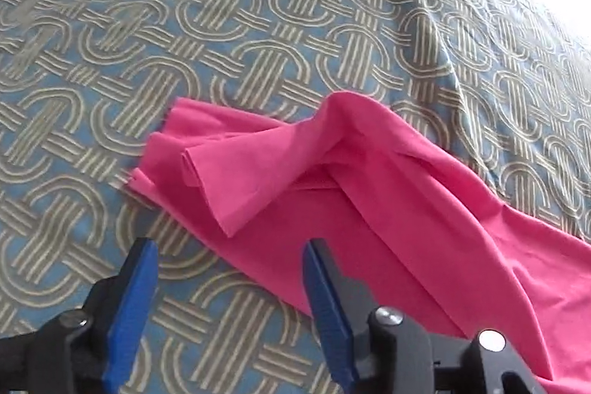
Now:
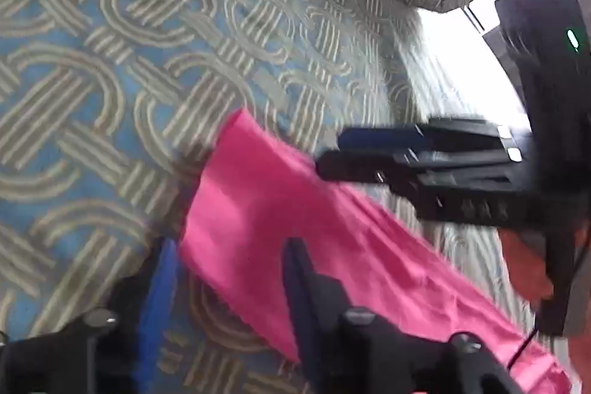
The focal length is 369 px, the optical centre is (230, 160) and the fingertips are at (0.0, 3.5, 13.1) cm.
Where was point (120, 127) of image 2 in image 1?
[79, 127]
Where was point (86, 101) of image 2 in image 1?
[62, 117]
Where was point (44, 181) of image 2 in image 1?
[34, 169]
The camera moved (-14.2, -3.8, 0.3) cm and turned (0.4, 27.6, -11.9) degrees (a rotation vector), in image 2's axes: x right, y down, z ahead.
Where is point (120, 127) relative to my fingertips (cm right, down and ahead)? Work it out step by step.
Same point in image 1: (79, 127)
Lens distortion: small
Corrected for the turn = (79, 127) rotated by (-0.4, -27.6, 11.9) degrees = (-188, 49)
Disparity in x = -188 - 120 = -308 px
Pixels from centre = -188 - 230 = -418 px
Depth = (focal length × move right - pixels from centre × move ahead) / disparity = (369 × (-14.2) - (-418) × 0.3) / (-308) = (-5239.8 - (-125.4)) / (-308) = -5114.4 / (-308) = 16.6 cm
Right of the camera ≈ -5.1 cm
Down from the camera ≈ -1.5 cm
Offset = (right, down, depth) - fingertips = (-5.1, -1.5, 16.6) - (0.0, 3.5, 13.1) = (-5.1, -5.0, 3.5) cm
Between the fingers? no
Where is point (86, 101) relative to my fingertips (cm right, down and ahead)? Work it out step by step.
Same point in image 1: (62, 117)
Lens distortion: significant, but it mostly cancels in the depth
Corrected for the turn = (62, 117) rotated by (-0.4, -27.6, 11.9) degrees = (-219, 27)
Disparity in x = -219 - 86 = -305 px
Pixels from centre = -219 - 230 = -449 px
Depth = (focal length × move right - pixels from centre × move ahead) / disparity = (369 × (-14.2) - (-449) × 0.3) / (-305) = (-5239.8 - (-134.7)) / (-305) = -5105.1 / (-305) = 16.7 cm
Right of the camera ≈ -7.0 cm
Down from the camera ≈ -2.8 cm
Offset = (right, down, depth) - fingertips = (-7.0, -2.8, 16.7) - (0.0, 3.5, 13.1) = (-7.0, -6.3, 3.6) cm
Between the fingers? no
